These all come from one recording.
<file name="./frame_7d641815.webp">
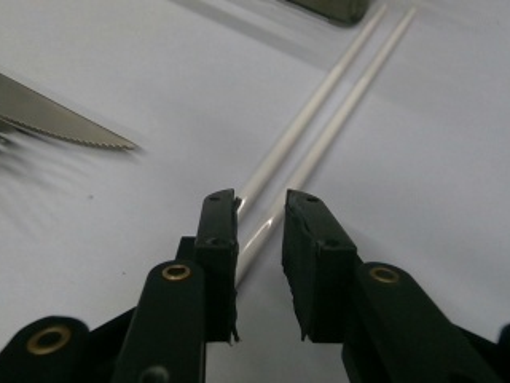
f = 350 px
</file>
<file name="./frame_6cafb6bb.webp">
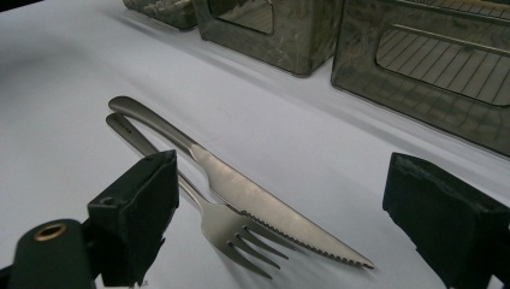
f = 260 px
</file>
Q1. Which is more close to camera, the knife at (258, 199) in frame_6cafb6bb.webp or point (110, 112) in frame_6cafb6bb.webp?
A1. The knife at (258, 199) in frame_6cafb6bb.webp

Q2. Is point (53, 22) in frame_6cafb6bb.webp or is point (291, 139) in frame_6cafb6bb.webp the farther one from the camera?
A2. Point (53, 22) in frame_6cafb6bb.webp

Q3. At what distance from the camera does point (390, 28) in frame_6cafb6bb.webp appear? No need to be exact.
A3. Around 166 mm

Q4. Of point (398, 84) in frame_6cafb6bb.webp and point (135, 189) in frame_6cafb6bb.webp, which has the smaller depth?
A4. Point (135, 189) in frame_6cafb6bb.webp

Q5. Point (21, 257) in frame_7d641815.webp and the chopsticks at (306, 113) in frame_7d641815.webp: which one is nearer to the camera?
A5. Point (21, 257) in frame_7d641815.webp

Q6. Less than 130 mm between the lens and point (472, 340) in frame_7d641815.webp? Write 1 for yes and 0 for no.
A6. 1

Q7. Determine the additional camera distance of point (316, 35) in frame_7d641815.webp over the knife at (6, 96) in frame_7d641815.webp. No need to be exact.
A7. Around 29 mm

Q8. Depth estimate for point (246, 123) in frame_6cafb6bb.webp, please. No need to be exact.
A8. Around 202 mm

